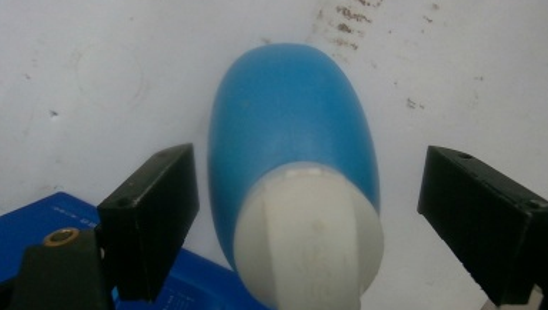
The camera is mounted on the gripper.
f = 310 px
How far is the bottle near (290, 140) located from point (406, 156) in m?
0.205m

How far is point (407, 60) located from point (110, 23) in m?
0.229m

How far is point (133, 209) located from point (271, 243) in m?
0.032m

